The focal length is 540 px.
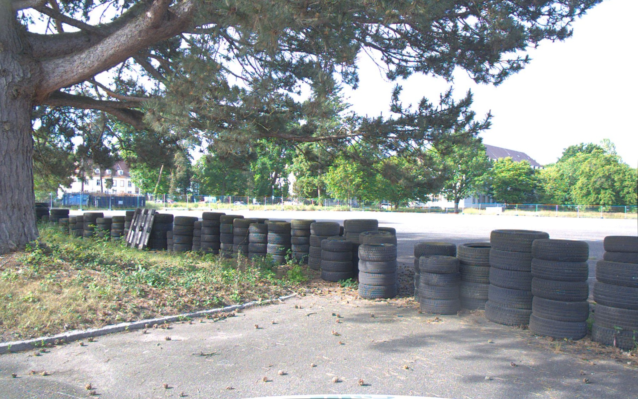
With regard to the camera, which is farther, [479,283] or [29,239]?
[29,239]

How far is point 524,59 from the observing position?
9.28 m

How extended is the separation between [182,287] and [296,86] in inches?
337

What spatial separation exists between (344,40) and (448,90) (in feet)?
23.6

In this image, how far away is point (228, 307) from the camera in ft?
24.1

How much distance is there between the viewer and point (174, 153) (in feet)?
49.4

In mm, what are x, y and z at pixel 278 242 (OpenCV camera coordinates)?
(-1045, 1022, 12395)

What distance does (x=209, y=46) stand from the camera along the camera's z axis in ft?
18.1

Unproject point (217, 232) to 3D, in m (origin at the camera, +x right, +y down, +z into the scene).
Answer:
(-2.80, 0.89, 14.03)

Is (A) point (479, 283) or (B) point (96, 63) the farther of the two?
(B) point (96, 63)

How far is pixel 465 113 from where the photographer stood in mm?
11565

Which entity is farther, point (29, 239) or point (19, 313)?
point (29, 239)

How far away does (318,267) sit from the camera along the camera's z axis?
1160 cm

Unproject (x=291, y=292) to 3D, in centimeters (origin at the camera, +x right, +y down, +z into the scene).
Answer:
(-53, 149, 876)

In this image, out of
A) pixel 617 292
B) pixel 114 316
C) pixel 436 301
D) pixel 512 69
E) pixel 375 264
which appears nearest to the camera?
pixel 617 292

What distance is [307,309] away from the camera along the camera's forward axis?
7.68 metres

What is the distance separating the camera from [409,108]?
11434 millimetres

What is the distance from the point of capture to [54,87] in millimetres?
8824

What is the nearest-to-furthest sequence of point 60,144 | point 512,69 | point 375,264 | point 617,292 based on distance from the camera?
1. point 617,292
2. point 375,264
3. point 512,69
4. point 60,144

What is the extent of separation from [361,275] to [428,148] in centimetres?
272

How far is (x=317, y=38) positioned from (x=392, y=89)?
6.71 meters

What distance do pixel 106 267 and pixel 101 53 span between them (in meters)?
3.28

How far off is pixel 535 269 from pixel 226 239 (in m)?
8.73
